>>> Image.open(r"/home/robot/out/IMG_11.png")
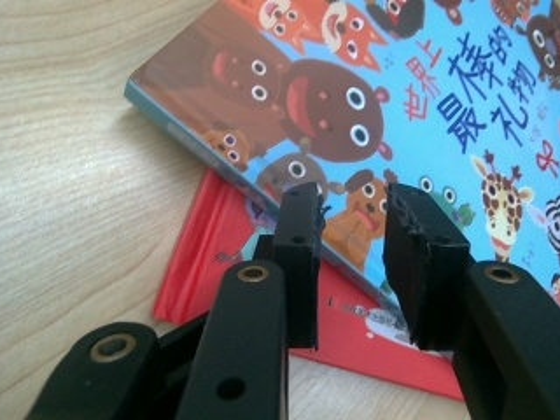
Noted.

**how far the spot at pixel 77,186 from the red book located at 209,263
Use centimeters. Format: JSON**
{"answer_cm": 4.7}

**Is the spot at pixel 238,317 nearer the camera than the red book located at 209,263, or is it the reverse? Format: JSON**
{"answer": "spot at pixel 238,317"}

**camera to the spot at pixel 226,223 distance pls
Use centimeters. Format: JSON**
{"answer_cm": 12.9}

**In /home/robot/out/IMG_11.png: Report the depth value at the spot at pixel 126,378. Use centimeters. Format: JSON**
{"answer_cm": 5.4}

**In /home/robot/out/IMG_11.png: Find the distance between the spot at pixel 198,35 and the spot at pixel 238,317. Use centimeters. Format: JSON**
{"answer_cm": 8.7}

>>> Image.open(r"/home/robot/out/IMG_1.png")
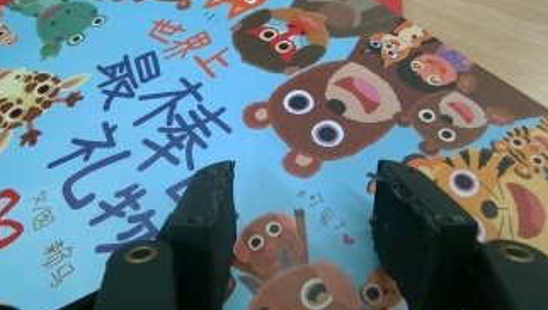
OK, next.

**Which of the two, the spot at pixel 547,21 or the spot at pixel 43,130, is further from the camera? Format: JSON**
{"answer": "spot at pixel 547,21"}

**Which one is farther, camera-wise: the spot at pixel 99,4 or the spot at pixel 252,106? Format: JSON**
{"answer": "spot at pixel 99,4"}

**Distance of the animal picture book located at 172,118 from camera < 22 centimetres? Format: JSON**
{"answer": true}

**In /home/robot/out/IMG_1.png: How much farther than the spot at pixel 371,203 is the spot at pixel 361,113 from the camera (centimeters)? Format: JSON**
{"answer_cm": 2.0}

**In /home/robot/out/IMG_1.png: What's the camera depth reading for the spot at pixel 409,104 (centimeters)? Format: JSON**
{"answer_cm": 13.5}

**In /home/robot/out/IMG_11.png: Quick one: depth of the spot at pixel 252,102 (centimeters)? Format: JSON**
{"answer_cm": 11.9}

